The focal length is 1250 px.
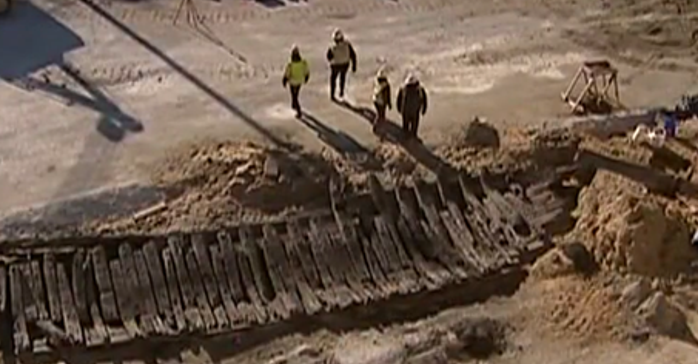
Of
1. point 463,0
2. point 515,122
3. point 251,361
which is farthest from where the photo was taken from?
point 463,0

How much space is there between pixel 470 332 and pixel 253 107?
613 cm

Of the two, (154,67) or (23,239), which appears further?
(154,67)

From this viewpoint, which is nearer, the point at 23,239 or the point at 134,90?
the point at 23,239

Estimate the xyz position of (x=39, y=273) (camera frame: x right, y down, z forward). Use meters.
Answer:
(-4.37, 1.29, 17.44)

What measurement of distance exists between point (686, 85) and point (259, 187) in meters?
8.12

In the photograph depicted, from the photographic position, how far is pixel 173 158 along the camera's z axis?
19377mm

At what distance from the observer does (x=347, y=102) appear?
21.2 metres

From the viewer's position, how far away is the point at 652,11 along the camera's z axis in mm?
25032

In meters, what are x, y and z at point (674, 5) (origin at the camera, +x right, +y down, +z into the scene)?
(6.50, -3.53, 25.34)

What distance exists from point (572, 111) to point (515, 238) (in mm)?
3327

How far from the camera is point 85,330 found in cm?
1704

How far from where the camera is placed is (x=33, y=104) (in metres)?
20.9

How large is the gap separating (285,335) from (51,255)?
3.55 meters

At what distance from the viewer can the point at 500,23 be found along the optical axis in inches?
957

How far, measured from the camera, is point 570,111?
835 inches

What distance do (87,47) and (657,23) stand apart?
10.9 m

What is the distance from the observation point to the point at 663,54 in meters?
23.3

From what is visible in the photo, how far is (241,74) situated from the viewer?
72.1 feet

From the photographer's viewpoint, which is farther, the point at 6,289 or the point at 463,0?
the point at 463,0

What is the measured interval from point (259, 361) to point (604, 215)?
563 centimetres

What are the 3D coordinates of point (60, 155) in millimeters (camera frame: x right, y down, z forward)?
(-4538, -426, 19488)

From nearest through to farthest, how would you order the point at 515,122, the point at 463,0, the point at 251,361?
the point at 251,361 → the point at 515,122 → the point at 463,0
